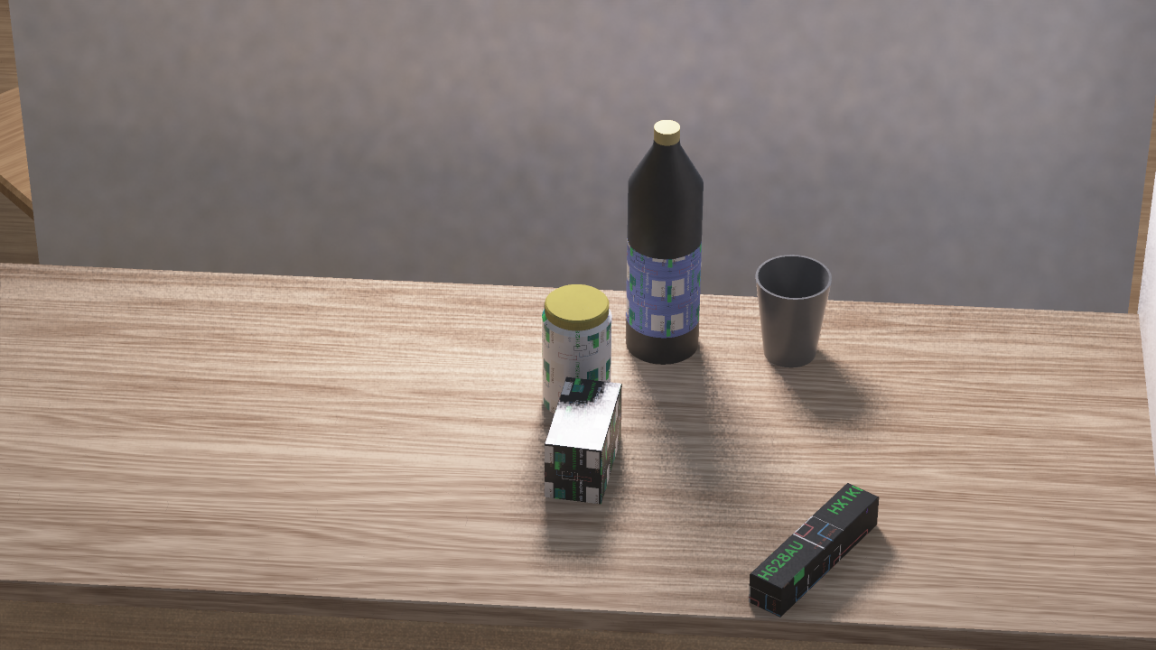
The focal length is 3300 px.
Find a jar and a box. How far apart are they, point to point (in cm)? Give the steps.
Jar: at (574, 338), depth ≈ 378.4 cm
Box: at (582, 441), depth ≈ 370.6 cm
Difference across the image ≈ 11.5 cm
Depth difference = 378.4 − 370.6 = 7.8 cm
Straight-line distance = √(difference across the image² + depth difference²) = √(11.5² + 7.8²) = 13.9 cm
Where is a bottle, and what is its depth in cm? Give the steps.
Position in the image: (664, 252)
Edges: (627, 241), (701, 243)
Size in pixels = √((701 − 627)² + (243 − 241)²) = 74 px
Physical size ≈ 8.7 cm
Distance from the camera = focal length × physical size / size in pixels = 3300 × 8.7 / 74 = 388.0 cm
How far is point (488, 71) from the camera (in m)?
4.18
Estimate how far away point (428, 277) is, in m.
4.38
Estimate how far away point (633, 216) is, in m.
3.84
